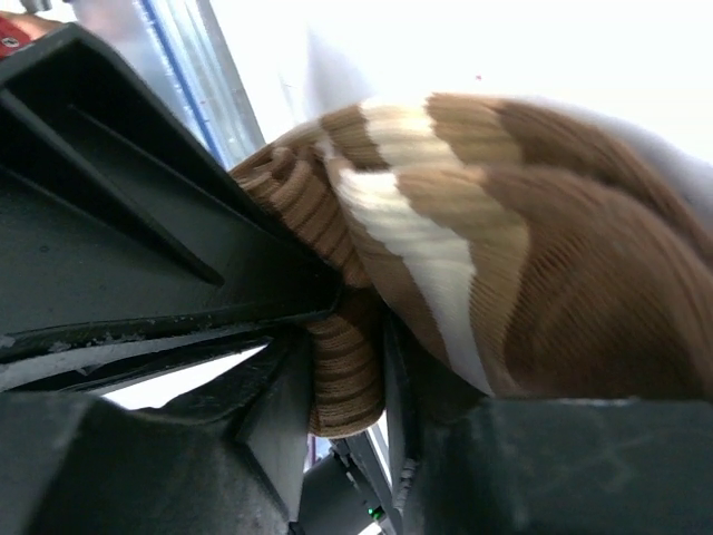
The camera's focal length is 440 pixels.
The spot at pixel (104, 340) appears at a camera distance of 7.6 cm.
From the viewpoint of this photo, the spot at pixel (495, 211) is 7.4 cm away.
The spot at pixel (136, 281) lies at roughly 8.6 cm from the camera.
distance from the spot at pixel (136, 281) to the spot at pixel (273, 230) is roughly 3.6 cm
